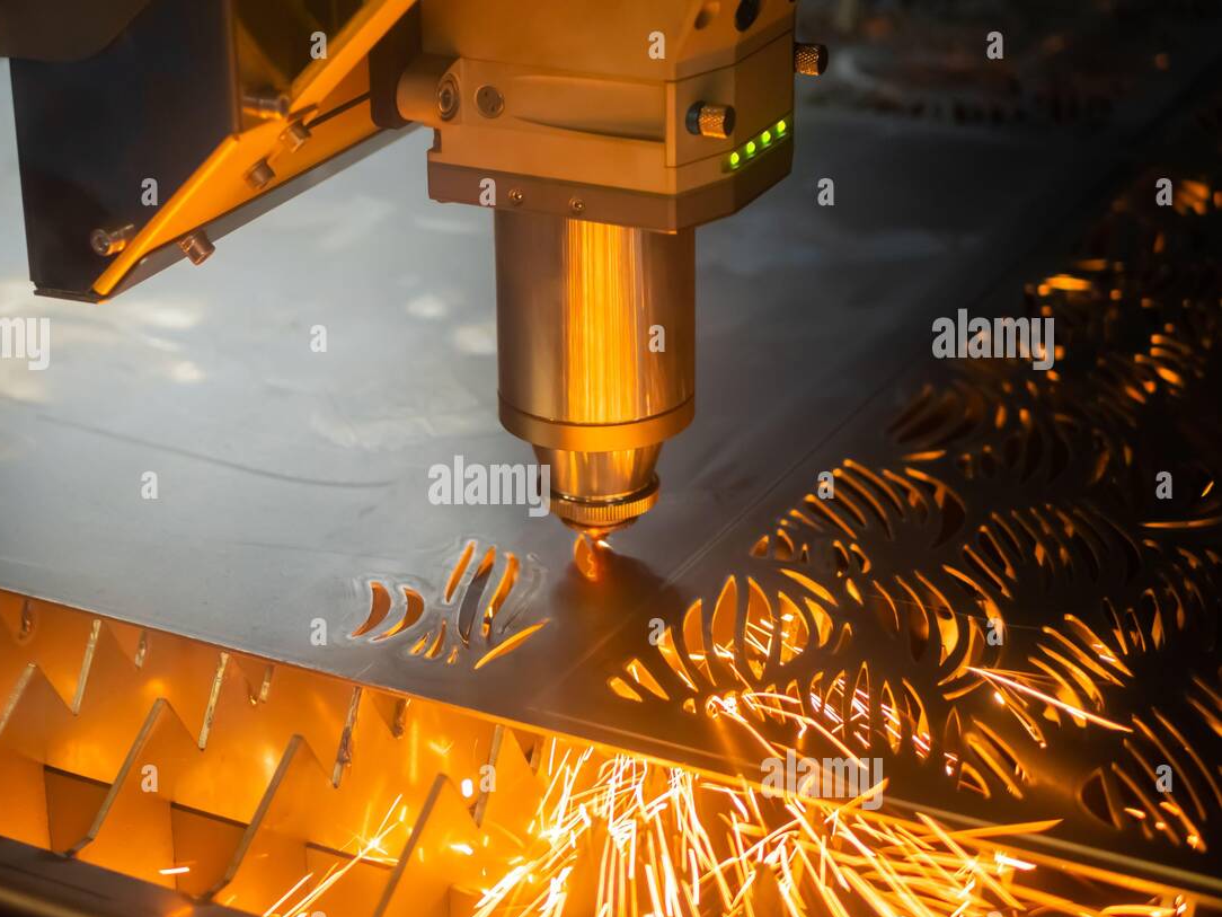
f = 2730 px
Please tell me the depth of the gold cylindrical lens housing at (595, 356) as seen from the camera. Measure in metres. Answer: Approximately 0.912 m.
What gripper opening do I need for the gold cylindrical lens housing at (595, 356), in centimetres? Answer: 6.4 cm
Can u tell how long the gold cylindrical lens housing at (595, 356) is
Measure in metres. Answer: Around 0.105 m long.
